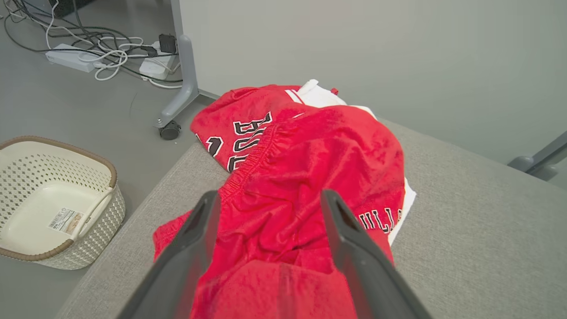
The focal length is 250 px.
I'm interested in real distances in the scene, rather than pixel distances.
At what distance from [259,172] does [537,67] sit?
60.0 centimetres

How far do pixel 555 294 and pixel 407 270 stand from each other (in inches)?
6.30

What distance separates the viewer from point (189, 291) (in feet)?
0.226

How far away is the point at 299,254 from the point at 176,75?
92.0 cm

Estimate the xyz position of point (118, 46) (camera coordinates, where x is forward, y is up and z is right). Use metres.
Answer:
(0.987, 0.444, -0.645)

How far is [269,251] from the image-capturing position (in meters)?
0.186

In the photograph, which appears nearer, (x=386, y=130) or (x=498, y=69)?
(x=386, y=130)

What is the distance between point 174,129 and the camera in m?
0.744

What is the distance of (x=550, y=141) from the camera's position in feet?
1.869

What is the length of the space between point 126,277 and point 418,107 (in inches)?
25.99

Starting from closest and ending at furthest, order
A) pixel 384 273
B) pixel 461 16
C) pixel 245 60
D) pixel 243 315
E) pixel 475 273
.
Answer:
pixel 384 273, pixel 243 315, pixel 475 273, pixel 461 16, pixel 245 60

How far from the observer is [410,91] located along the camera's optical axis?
603 millimetres

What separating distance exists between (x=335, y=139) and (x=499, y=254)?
8.62 inches

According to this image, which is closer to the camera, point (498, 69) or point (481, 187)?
point (481, 187)

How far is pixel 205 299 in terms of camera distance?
0.156 m

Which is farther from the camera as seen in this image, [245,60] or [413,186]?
[245,60]

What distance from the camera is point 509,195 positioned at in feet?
1.071

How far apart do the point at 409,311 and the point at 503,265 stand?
286 mm

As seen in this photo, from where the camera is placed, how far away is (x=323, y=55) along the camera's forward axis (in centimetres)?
61.2

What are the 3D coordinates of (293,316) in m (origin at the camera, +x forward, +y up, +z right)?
(0.154, -0.100, 0.007)

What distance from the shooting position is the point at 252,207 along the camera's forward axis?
0.209 m

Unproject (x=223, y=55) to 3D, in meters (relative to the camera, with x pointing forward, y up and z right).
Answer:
(0.697, 0.280, -0.162)

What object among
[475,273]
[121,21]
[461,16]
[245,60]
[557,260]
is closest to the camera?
[475,273]
